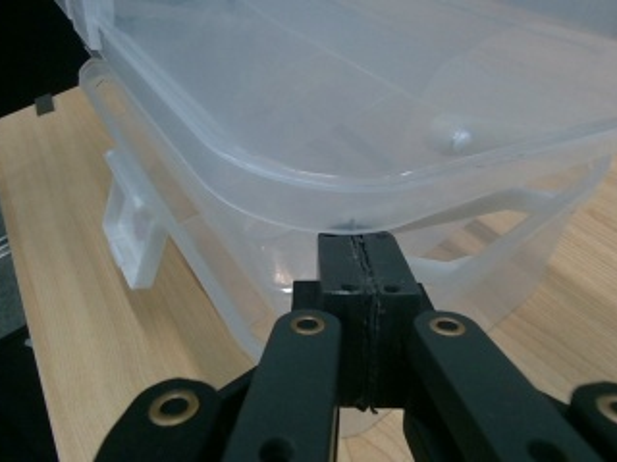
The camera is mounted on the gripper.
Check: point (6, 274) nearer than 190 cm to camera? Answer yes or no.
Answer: Yes.
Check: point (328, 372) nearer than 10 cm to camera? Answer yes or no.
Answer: Yes.
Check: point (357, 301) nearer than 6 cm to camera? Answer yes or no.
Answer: No.
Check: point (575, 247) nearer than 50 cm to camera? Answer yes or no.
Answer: Yes.
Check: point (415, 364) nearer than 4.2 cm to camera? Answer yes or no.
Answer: No.
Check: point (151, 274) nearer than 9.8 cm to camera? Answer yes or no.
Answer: No.
